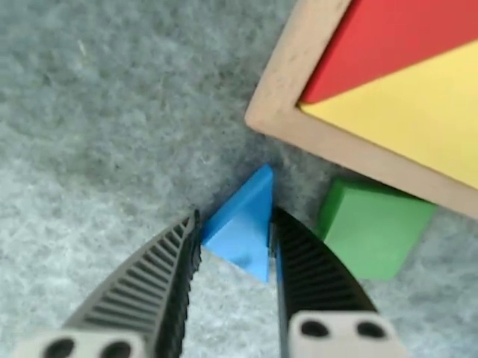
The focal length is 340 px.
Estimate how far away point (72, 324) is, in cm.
7.6
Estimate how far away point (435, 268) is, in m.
0.140
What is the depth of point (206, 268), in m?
0.130
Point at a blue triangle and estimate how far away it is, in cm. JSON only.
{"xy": [243, 227], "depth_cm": 11.2}
